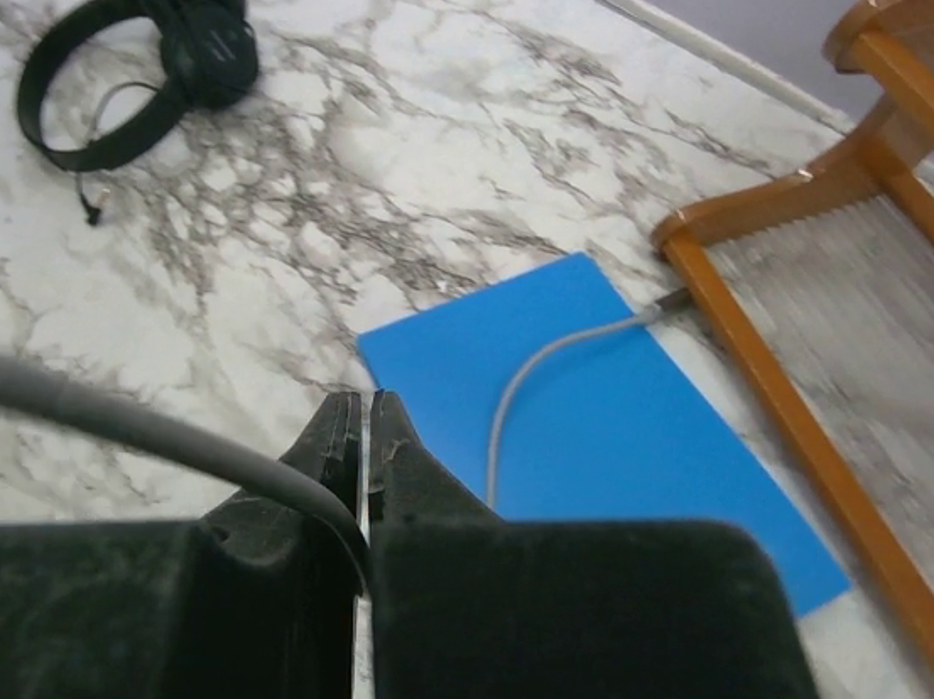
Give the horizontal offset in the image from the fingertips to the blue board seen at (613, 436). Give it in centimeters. Right 12.1 centimeters.
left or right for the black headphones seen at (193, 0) Left.
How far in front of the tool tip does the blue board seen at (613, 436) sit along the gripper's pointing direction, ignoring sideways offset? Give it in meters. 0.099 meters.
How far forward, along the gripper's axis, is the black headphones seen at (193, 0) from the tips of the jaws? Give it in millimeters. 382 millimeters.
